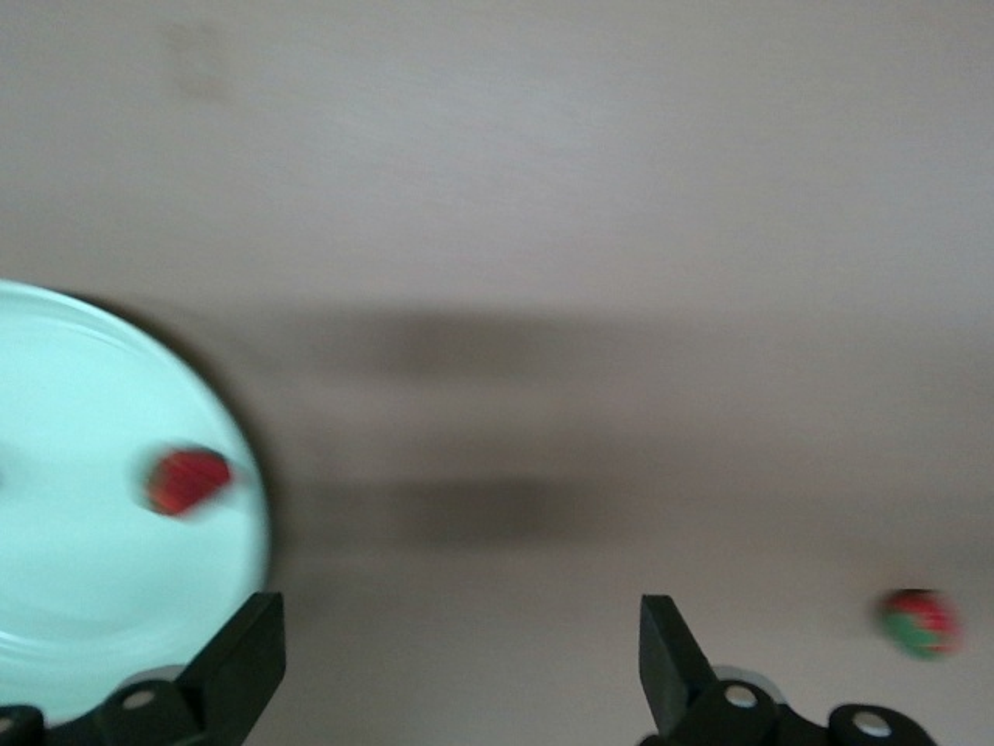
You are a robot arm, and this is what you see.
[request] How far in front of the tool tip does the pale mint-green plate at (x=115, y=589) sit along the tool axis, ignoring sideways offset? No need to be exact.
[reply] 11 cm.
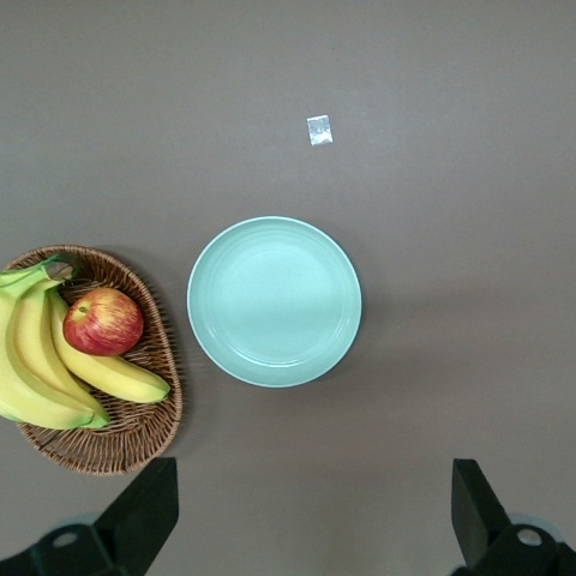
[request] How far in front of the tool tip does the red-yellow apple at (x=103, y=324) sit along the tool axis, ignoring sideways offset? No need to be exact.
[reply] 31 cm.
